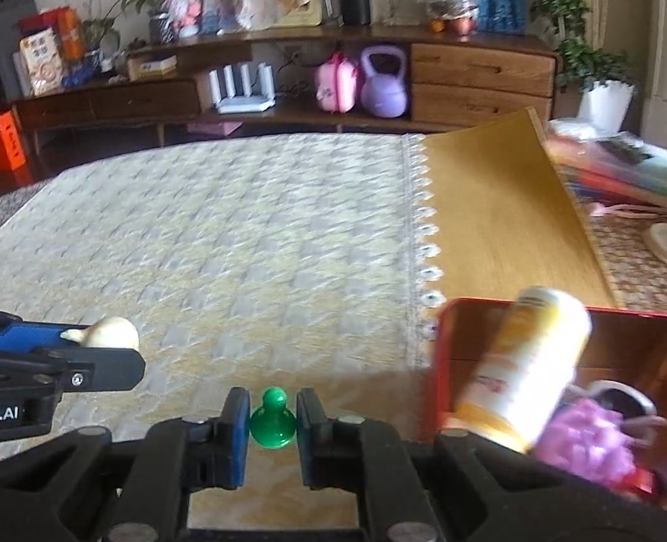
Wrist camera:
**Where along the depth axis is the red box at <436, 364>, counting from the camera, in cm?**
23.8 centimetres

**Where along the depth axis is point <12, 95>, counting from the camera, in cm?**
196.4 centimetres

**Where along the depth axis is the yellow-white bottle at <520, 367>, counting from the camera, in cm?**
21.5 centimetres

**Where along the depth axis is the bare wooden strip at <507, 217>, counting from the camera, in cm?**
47.4 centimetres

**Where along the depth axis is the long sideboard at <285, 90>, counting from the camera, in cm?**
195.6 centimetres

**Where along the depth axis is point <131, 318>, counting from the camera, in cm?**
36.4 centimetres

